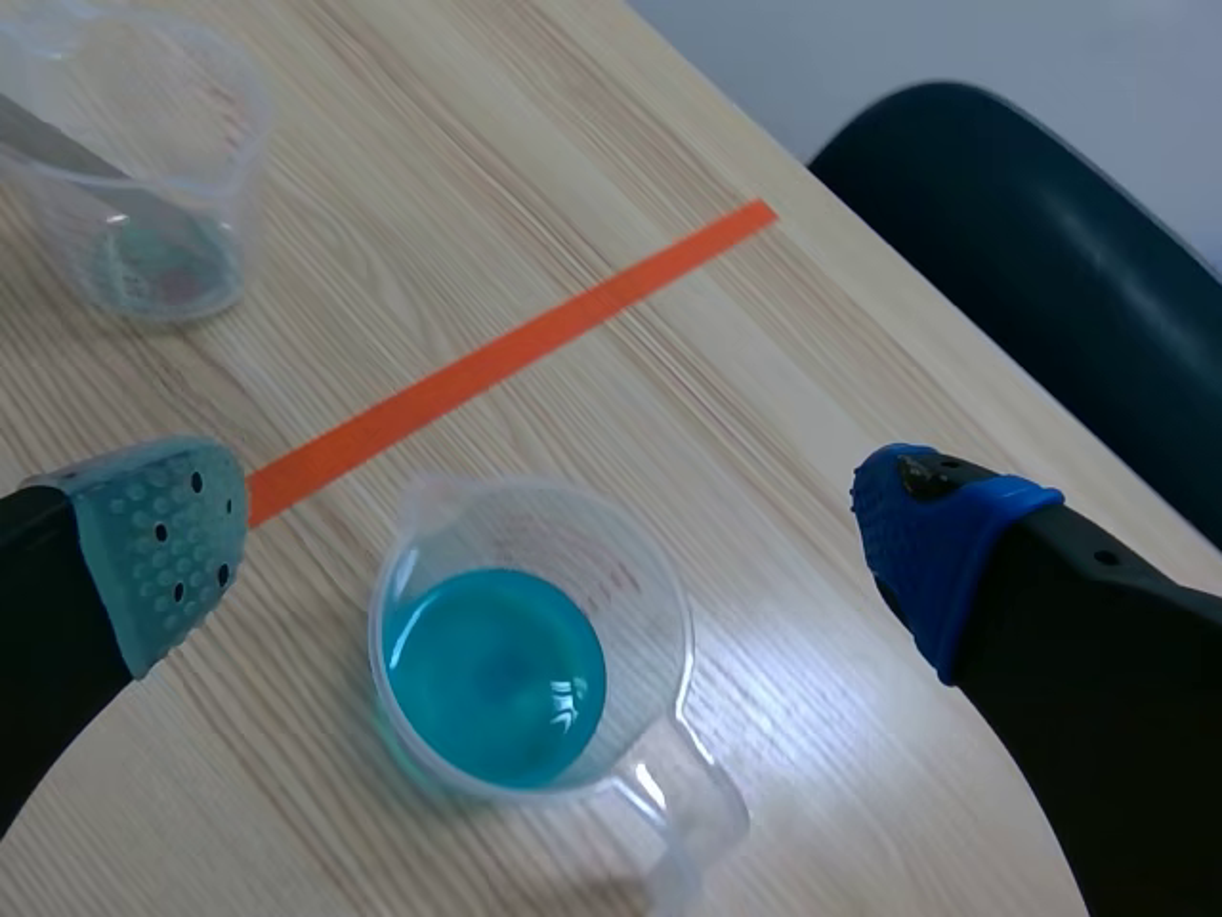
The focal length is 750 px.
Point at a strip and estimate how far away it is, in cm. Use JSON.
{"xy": [346, 447], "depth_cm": 31.0}
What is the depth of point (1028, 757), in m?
0.082
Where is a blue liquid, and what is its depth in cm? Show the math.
Location: (493, 658)
Opposite edges: (452, 577), (550, 780)
Apparent size = √((550 - 452)² + (780 - 577)²) = 225 px
Physical size ≈ 7.8 cm
Depth = focal length × physical size / apparent size = 750 × 7.8 / 225 = 26.0 cm
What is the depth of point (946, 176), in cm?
51.6
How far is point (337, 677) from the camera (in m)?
0.267
